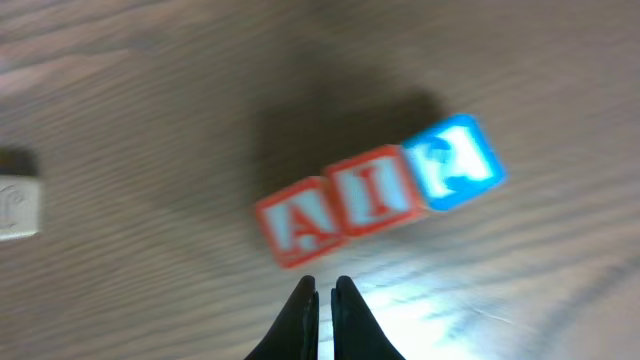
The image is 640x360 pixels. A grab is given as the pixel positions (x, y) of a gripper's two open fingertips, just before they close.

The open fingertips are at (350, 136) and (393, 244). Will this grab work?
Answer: Yes

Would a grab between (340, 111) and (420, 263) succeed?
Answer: Yes

